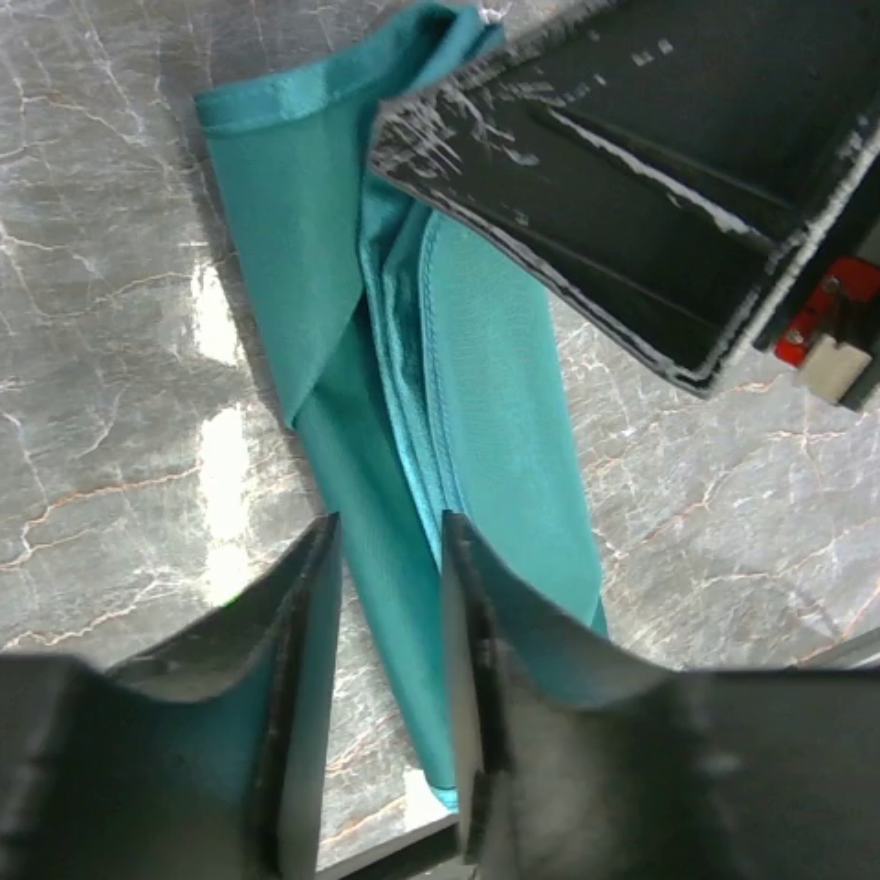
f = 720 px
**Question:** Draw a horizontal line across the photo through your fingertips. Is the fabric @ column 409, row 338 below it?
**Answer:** no

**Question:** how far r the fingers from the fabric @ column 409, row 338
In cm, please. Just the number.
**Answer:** 6.4

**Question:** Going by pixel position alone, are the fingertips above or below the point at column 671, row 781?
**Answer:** above

